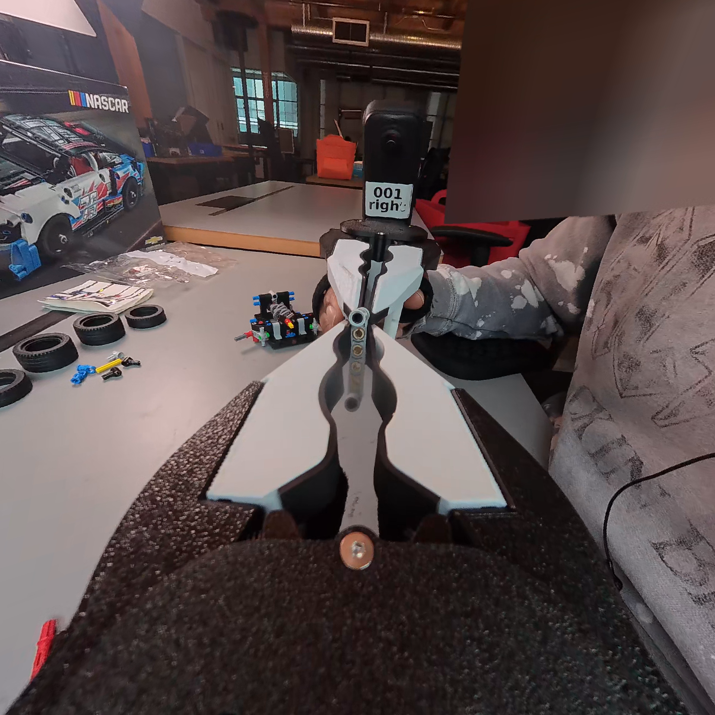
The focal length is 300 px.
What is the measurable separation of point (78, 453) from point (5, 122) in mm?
455

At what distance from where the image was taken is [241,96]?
450.8 centimetres

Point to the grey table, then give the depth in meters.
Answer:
(162,418), 0.266 meters

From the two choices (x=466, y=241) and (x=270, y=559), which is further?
(x=466, y=241)

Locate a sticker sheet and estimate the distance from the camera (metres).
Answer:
(97, 298), 0.412 metres

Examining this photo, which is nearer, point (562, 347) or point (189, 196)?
point (562, 347)

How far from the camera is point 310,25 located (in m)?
4.615

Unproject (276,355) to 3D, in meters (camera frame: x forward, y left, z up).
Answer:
(0.359, 0.097, 0.002)

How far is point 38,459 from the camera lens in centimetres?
22.4

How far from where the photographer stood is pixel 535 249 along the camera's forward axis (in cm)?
35.4

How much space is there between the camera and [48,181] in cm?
42.6

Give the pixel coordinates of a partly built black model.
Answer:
[280,325]

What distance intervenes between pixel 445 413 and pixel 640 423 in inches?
7.50

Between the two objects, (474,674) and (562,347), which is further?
(562,347)

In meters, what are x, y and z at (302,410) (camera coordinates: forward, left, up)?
(0.086, 0.016, -0.015)

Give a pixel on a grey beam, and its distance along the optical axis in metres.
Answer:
(356,358), 0.137 metres

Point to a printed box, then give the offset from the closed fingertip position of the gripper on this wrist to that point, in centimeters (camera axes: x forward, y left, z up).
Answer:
(66, 186), offset (29.5, 43.4, 24.1)

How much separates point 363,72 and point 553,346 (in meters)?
6.552

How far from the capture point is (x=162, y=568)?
2.07 inches

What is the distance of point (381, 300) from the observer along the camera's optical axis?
158 millimetres

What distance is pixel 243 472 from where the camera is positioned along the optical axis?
6.9cm

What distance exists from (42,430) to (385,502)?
1.029 feet
